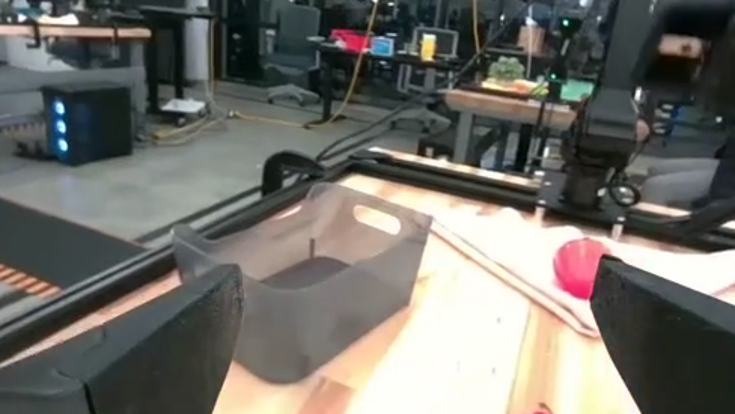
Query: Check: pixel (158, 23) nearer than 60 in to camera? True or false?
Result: False
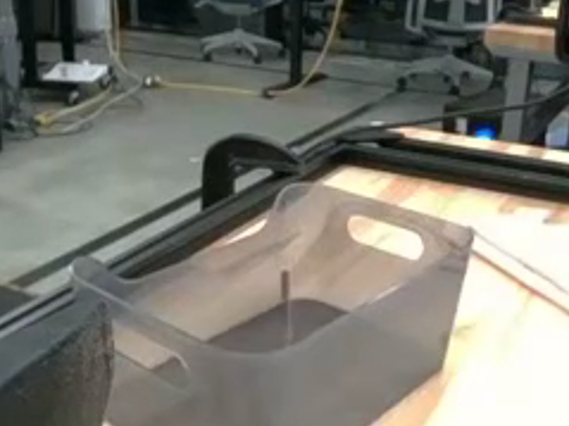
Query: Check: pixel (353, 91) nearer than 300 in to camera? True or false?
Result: True
